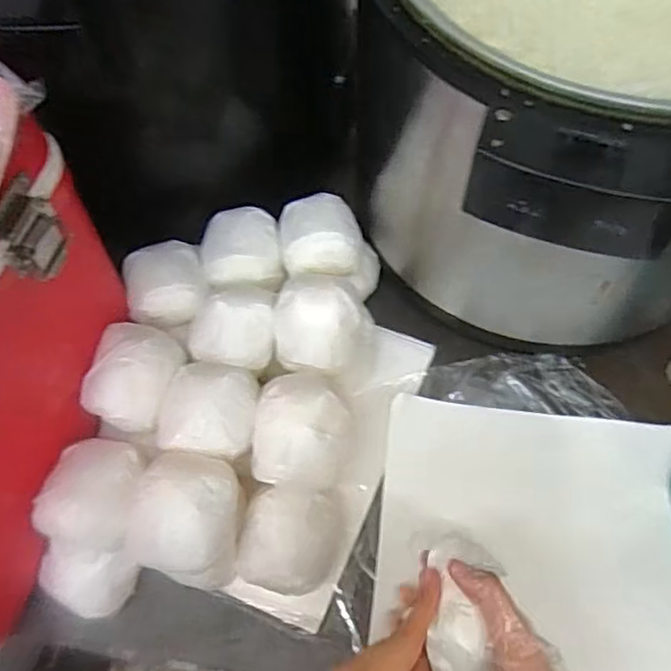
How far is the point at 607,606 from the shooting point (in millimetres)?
513

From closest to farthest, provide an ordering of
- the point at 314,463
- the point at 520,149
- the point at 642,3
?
the point at 520,149 < the point at 314,463 < the point at 642,3

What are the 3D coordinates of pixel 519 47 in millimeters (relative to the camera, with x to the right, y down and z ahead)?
(146, -227, 503)

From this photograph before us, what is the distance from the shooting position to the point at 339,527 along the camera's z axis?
0.536m

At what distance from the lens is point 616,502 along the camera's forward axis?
53.9 centimetres

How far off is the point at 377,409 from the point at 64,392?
0.858 ft

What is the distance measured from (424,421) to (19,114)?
393mm

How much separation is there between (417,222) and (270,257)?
0.134 metres

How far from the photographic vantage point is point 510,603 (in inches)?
14.63

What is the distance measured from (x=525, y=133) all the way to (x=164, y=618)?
442mm

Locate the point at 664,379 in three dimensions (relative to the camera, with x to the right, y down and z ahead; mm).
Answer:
(307, 41, 597)

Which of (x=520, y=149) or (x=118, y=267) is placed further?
(x=118, y=267)

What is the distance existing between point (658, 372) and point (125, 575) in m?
0.498

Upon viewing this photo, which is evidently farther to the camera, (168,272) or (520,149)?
(168,272)

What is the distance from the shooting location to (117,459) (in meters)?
0.476

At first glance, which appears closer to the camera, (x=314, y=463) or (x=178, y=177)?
(x=314, y=463)

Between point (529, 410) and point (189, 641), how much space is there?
0.349m

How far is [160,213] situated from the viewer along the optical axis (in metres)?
0.600

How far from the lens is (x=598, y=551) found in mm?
530

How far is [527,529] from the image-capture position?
1.784ft

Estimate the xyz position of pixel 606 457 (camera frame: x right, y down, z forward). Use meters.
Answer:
(0.235, 0.105, 0.553)

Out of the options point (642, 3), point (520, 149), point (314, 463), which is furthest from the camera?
point (642, 3)

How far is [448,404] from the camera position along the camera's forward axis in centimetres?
58.3
